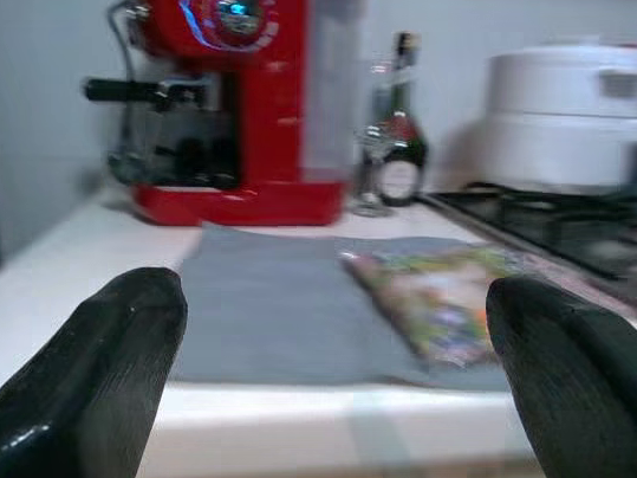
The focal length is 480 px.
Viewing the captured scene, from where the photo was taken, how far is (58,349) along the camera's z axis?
6.5 cm

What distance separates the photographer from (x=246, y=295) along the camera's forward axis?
359mm

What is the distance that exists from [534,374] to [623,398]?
0.072 feet

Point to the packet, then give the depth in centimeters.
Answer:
[439,292], 31.3 centimeters

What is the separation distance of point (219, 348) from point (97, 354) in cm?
22.7

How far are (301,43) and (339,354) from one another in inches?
14.39

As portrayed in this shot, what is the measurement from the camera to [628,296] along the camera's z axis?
0.370 m

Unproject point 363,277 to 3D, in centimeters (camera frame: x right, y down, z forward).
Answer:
(3.4, 3.0, 37.3)

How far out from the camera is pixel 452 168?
2.658ft

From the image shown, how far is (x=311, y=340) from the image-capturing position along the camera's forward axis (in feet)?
0.975

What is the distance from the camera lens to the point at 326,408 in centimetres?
24.5

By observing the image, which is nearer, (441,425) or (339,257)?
(441,425)

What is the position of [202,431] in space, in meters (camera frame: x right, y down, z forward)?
(-0.056, 0.093, 0.229)

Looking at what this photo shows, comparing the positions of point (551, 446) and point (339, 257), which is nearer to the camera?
point (551, 446)

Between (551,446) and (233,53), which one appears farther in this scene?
(233,53)

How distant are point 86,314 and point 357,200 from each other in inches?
24.26

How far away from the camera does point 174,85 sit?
21.35 inches

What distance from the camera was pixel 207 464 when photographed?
0.774 ft
